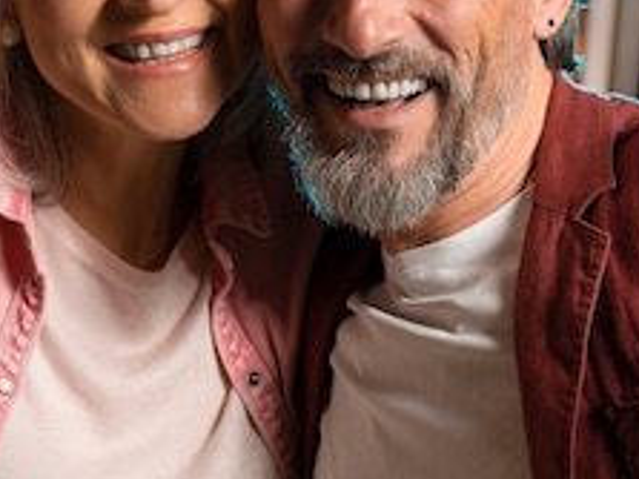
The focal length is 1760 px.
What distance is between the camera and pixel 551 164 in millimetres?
1712

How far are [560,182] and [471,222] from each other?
4.4 inches

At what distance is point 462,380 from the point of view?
1714 mm

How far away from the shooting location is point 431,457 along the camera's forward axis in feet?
5.61

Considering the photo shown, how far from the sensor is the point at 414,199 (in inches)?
67.3

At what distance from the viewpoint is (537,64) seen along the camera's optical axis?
181 centimetres

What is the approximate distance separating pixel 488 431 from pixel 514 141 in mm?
295

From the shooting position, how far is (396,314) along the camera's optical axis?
180 cm

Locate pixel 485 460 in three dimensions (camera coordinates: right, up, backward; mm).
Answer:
(155, -207, -1676)

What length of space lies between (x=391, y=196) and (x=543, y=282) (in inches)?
6.6

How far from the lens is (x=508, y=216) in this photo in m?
1.76

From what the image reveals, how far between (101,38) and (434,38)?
1.17 feet

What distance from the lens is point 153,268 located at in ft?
6.47

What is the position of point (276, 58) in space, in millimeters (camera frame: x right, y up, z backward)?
(-44, 184, -1791)

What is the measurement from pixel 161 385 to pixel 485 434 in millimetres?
379

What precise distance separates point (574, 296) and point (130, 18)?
0.54m

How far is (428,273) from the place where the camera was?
69.4 inches

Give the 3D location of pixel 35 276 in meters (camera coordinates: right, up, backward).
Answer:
(-0.30, -0.04, -1.88)
